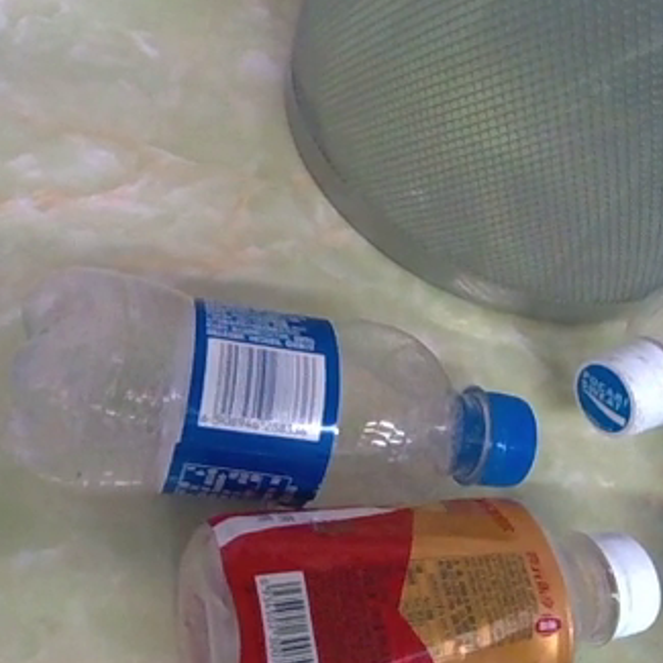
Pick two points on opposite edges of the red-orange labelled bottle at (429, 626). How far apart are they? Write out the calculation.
Actual span ≈ 13.6 cm
Endpoints: (183, 647), (658, 608)
Apparent span = √((658 - 183)² + (647 - 608)²) = 477 px
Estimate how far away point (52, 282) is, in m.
0.221
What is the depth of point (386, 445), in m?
0.226
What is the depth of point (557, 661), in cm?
20.3
